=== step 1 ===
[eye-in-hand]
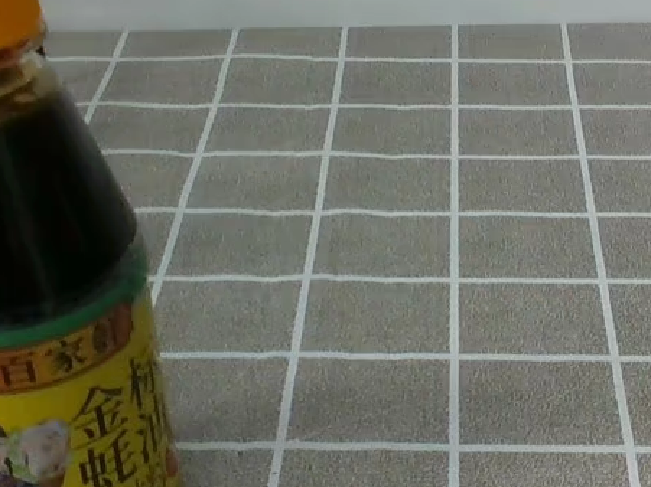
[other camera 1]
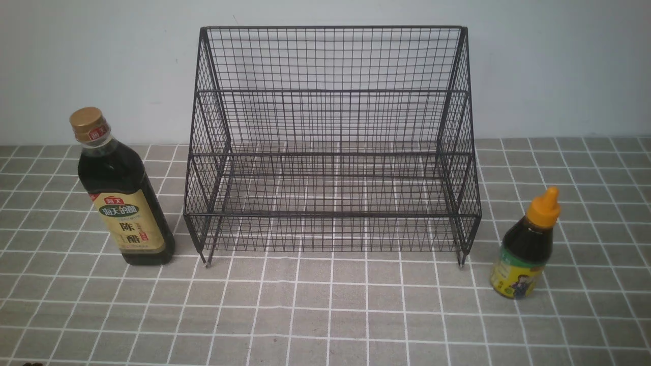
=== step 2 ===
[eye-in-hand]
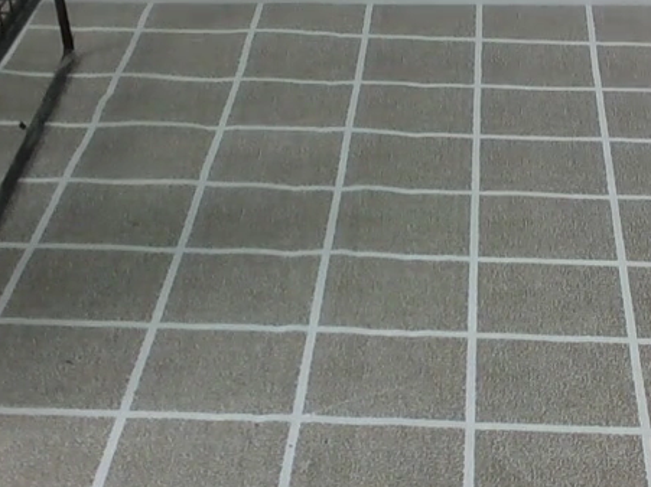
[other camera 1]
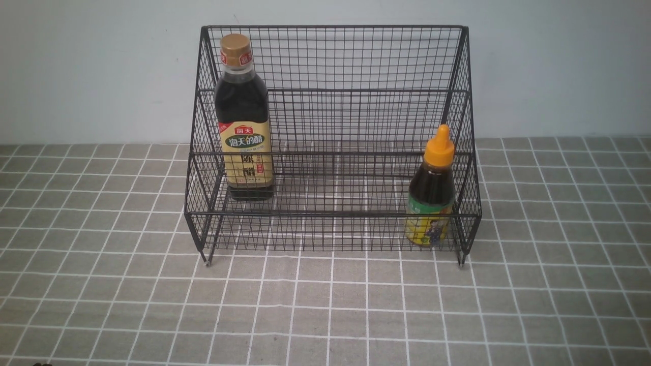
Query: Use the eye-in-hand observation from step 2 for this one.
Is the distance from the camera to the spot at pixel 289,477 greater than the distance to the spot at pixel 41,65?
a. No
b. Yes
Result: a.
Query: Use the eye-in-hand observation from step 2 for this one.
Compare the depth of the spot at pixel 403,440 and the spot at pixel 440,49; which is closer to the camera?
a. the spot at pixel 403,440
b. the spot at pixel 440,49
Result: a.
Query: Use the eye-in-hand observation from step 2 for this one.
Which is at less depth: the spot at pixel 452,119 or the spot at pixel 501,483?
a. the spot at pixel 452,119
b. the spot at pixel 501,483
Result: b.
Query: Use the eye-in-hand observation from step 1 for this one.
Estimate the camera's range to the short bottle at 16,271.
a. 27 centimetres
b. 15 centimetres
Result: a.
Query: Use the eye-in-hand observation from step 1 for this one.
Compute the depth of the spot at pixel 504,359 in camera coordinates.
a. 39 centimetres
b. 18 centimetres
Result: a.
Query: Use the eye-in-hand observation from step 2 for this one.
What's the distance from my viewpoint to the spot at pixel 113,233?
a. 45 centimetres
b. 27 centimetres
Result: a.
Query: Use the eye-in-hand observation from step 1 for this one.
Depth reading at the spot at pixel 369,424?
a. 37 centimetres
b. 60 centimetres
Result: a.
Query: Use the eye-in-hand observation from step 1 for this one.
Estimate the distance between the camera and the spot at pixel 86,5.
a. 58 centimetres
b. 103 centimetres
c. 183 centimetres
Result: a.
